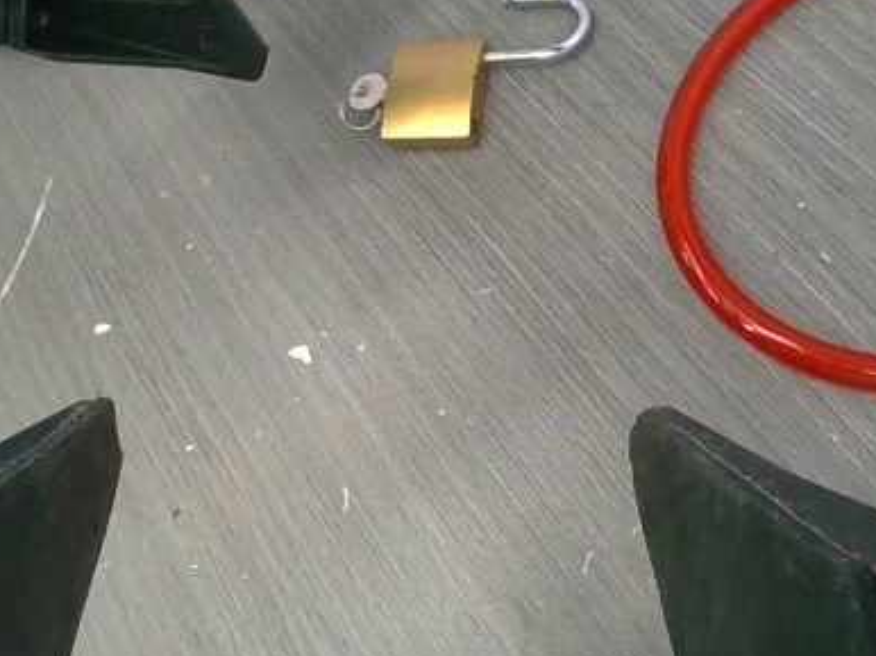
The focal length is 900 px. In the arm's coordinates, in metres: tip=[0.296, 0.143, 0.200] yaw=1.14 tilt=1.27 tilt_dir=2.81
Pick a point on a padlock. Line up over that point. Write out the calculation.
Padlock: pixel (436, 89)
Where the gripper would land: (542, 552)
Offset right in the image ≈ -0.028 m
Offset up in the image ≈ 0.188 m
Image right, in the arm's axes = (cos(yaw), sin(yaw)) = (cos(1.14), sin(1.14)) = (0.418, 0.909)
Image up, in the arm's axes = (-sin(yaw), cos(yaw)) = (-0.909, 0.418)
Move = offset right * image right + offset up * image up = -0.028 * (0.418, 0.909) + 0.188 * (-0.909, 0.418) = (-0.183, 0.053) m
Goal = tip + move = (0.296, 0.143) + (-0.183, 0.053) = (0.113, 0.196) m
Length of the move = sqrt((-0.183)^2 + 0.053^2) = 0.191 m
Already lined up (within 0.02 m)? 0.191 >= 0.02, so no
